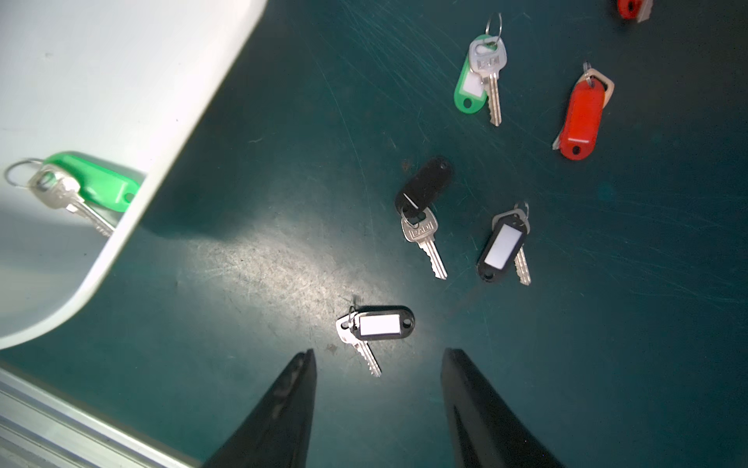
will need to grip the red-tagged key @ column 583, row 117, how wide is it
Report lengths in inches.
0.9 inches
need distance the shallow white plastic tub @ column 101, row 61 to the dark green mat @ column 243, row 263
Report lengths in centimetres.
15.3 centimetres
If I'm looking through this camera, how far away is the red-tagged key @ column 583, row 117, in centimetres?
17.6 centimetres
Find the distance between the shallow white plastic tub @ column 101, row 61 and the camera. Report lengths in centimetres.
17.1 centimetres
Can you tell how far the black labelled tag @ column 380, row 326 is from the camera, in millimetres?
200 millimetres
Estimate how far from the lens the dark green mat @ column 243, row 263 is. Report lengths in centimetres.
20.2 centimetres
